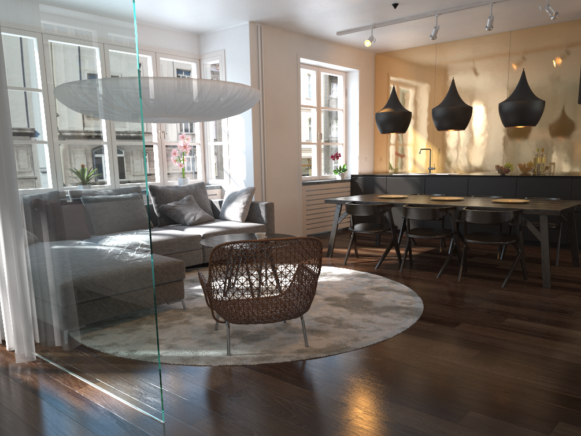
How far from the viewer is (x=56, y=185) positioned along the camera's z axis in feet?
8.59

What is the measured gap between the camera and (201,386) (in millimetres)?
2581

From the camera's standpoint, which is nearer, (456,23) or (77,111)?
(77,111)

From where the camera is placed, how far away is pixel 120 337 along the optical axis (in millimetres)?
2374

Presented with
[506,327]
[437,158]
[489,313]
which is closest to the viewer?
[506,327]

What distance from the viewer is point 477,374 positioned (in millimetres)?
2666

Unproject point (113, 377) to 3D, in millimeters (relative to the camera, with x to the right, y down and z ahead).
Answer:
(-874, 784, 2467)

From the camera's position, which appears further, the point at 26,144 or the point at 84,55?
the point at 26,144

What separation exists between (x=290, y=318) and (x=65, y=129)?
1575mm

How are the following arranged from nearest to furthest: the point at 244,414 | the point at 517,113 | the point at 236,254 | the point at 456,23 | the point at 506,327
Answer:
the point at 244,414 → the point at 506,327 → the point at 236,254 → the point at 517,113 → the point at 456,23

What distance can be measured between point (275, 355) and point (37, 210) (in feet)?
5.09

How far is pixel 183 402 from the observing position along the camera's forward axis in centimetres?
241

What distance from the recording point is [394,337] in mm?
3244

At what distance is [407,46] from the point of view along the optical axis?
7.97 m

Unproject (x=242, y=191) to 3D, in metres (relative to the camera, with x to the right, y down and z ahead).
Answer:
(-0.57, -0.31, 6.07)

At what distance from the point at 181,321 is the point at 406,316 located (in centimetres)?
163

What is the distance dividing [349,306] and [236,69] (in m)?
3.86

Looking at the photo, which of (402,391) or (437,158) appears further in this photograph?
(437,158)

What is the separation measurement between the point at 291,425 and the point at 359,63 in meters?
6.94

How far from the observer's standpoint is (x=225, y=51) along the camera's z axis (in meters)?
6.69

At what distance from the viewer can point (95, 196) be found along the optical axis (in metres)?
2.37

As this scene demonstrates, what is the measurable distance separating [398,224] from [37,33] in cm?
595

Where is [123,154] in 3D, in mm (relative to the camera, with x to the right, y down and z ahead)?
(-704, -265, 2183)
